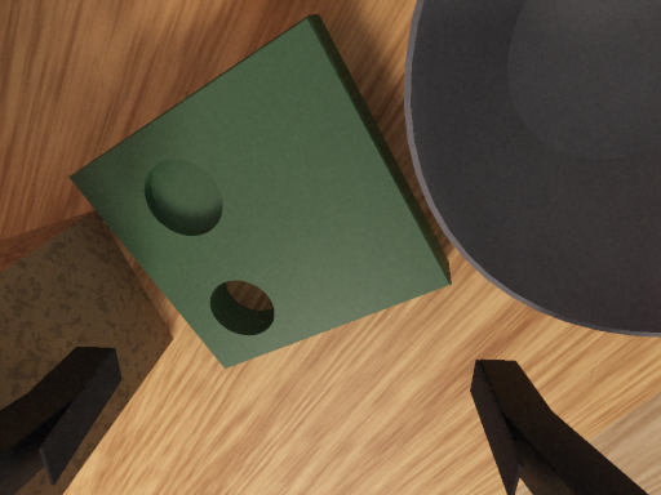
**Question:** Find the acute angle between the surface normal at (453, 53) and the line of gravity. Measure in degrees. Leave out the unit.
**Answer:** 55

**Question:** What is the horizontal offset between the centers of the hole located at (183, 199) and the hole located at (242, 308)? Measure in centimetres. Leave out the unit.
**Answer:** 4.0

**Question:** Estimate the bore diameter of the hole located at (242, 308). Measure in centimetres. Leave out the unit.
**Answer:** 2.1

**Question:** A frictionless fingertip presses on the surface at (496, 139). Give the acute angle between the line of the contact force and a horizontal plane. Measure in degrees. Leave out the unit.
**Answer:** 44

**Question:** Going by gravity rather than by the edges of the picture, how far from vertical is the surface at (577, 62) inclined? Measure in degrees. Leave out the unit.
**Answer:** 90

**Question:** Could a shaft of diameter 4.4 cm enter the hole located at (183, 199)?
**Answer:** Nope

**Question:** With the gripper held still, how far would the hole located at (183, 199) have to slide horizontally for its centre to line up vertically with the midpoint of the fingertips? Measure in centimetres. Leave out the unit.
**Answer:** 5.1

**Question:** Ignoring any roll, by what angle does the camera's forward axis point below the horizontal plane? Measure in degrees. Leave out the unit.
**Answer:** 61

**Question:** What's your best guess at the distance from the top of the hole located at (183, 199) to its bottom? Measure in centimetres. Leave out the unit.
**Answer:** 0.4

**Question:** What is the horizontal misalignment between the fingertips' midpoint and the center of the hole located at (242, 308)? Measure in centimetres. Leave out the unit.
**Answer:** 2.4

